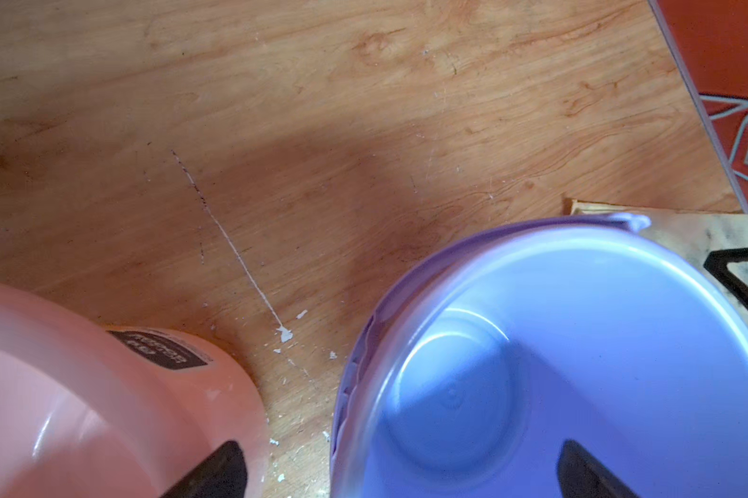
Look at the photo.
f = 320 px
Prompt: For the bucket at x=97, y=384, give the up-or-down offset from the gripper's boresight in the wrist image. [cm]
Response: up: 2cm

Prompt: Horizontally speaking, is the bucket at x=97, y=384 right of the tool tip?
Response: no

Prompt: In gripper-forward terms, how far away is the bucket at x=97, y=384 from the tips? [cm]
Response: ~1cm

